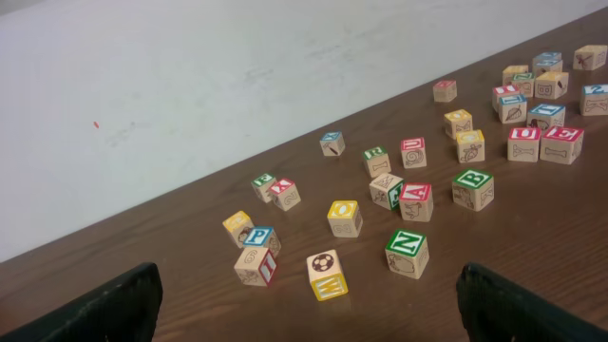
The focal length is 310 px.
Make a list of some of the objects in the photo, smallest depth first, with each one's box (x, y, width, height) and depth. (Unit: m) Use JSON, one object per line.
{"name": "wooden alphabet block", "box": [385, 230, 44, 49], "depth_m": 0.272}
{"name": "wooden alphabet block", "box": [306, 250, 43, 51], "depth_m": 0.282}
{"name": "wooden alphabet block", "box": [452, 169, 43, 43], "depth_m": 0.311}
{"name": "wooden alphabet block", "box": [234, 247, 42, 40], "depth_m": 0.315}
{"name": "wooden alphabet block", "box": [399, 183, 34, 39], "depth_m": 0.323}
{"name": "wooden alphabet block", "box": [540, 126, 44, 38], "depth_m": 0.334}
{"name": "wooden alphabet block", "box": [328, 200, 35, 38], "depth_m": 0.337}
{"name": "wooden alphabet block", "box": [370, 173, 34, 37], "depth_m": 0.354}
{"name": "wooden alphabet block", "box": [507, 127, 35, 35], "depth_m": 0.354}
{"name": "wooden alphabet block", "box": [457, 130, 27, 33], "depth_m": 0.381}
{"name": "wooden alphabet block", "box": [223, 211, 31, 37], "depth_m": 0.385}
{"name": "wooden alphabet block", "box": [401, 138, 26, 31], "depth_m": 0.410}
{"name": "wooden alphabet block", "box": [363, 146, 28, 32], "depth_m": 0.421}
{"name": "wooden alphabet block", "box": [270, 179, 31, 32], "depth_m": 0.424}
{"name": "wooden alphabet block", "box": [445, 109, 28, 30], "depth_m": 0.436}
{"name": "wooden alphabet block", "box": [535, 71, 34, 29], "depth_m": 0.450}
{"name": "wooden alphabet block", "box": [320, 132, 26, 25], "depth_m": 0.513}
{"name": "wooden alphabet block", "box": [433, 81, 24, 22], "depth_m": 0.554}

